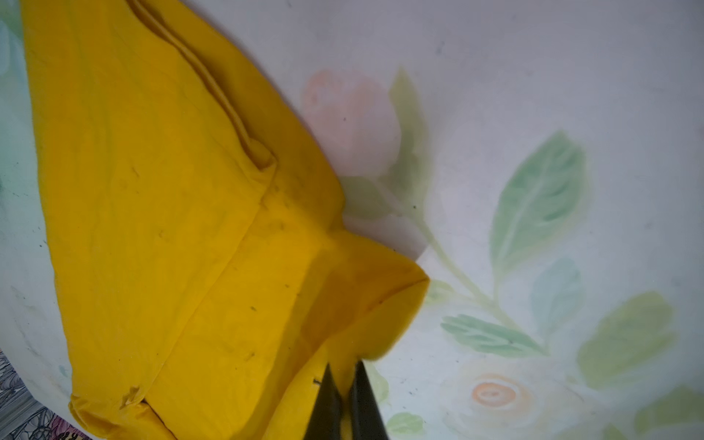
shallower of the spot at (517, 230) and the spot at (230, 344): The spot at (517, 230).
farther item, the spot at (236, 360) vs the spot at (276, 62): The spot at (236, 360).
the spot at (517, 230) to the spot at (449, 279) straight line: 36 millimetres.
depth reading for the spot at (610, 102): 76 millimetres.
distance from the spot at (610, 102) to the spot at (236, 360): 258 millimetres.
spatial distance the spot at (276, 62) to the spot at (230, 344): 190 millimetres.
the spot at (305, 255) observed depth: 137 millimetres.
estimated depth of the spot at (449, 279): 120 millimetres.
